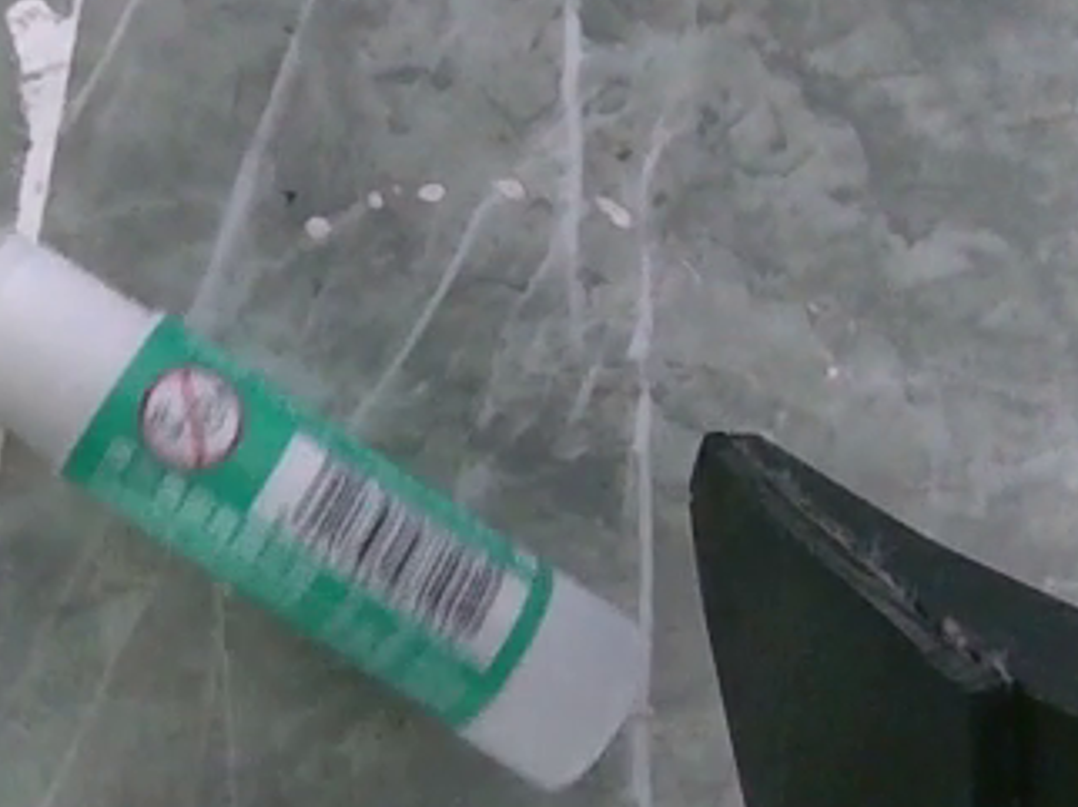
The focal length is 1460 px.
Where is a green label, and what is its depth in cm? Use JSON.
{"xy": [212, 463], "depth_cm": 14.3}
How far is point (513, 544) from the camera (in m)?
0.157
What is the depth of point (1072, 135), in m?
0.170
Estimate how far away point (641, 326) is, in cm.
16.4
